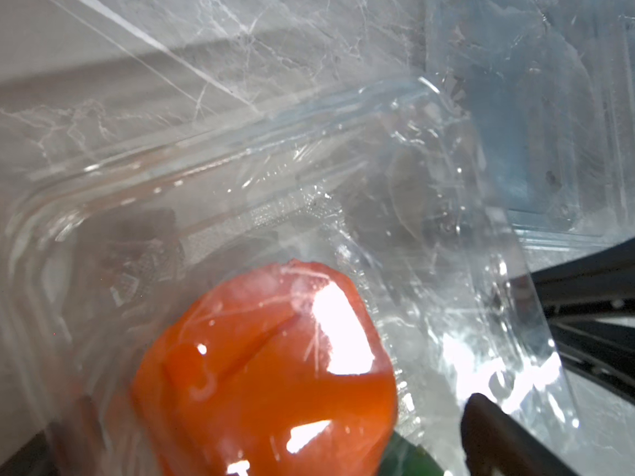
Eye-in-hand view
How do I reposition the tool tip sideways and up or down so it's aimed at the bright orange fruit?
Left 0.3 inches; down 0.1 inches
